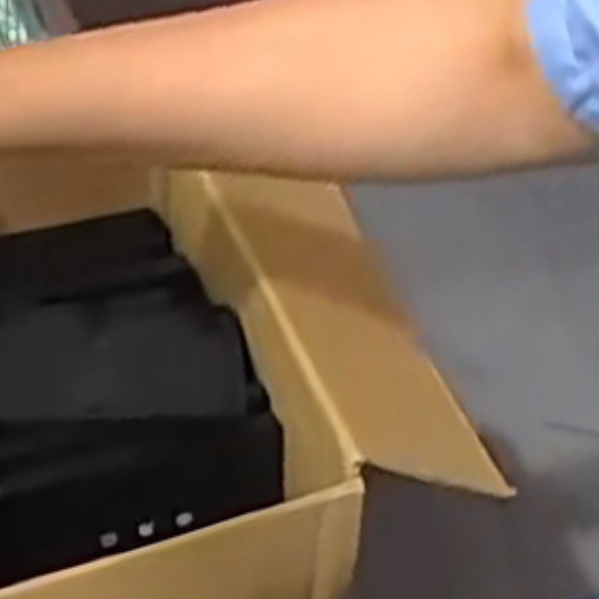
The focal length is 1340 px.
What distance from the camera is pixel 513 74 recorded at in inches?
19.08

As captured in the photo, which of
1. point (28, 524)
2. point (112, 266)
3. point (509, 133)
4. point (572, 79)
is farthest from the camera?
point (112, 266)

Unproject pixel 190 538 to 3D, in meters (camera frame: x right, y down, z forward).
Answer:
(-0.042, 0.092, 0.507)

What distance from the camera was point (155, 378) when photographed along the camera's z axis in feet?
2.00

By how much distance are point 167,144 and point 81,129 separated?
32 millimetres

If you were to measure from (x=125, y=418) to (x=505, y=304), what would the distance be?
839 mm

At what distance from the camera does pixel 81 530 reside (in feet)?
1.96

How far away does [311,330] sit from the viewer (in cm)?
61.9

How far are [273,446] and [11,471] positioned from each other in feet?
0.40

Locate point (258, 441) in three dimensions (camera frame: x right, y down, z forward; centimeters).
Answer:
(-1.9, 6.6, 61.4)

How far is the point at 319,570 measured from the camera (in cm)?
54.3

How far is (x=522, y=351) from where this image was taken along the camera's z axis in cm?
138.7

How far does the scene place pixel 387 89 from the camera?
1.577ft

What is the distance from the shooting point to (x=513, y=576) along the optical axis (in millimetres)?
1277

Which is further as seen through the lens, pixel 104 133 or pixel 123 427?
pixel 123 427

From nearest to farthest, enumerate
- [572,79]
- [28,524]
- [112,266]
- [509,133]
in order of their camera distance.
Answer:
1. [572,79]
2. [509,133]
3. [28,524]
4. [112,266]

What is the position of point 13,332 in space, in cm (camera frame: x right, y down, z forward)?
(-13.5, 1.5, 62.8)

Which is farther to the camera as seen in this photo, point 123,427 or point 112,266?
point 112,266

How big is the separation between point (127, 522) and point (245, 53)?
241 millimetres

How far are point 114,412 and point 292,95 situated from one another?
7.39 inches

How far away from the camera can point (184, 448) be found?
0.60 m

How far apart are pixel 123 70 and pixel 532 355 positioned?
3.266 feet
